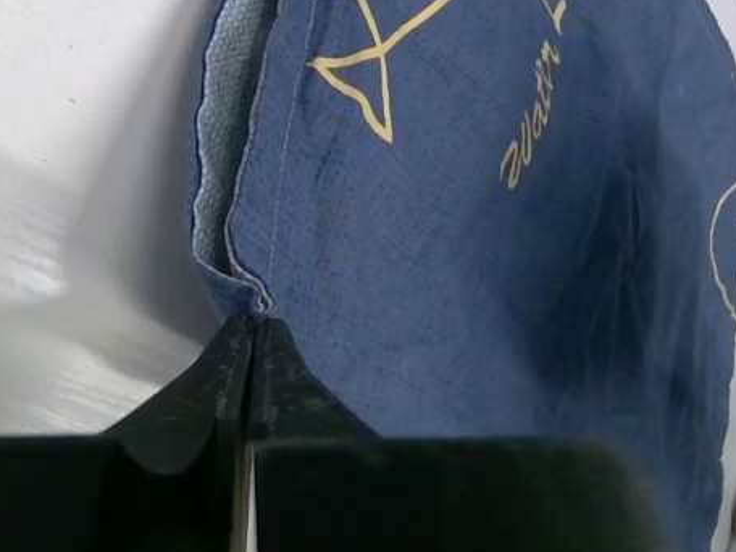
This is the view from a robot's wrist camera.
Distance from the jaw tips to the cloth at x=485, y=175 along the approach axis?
Projected onto the approach axis, the distance from the fingertips to the cloth comes to 0.131 m.

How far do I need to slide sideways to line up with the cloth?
Lining my fingers up with the cloth takes a sideways move of 0.099 m right.

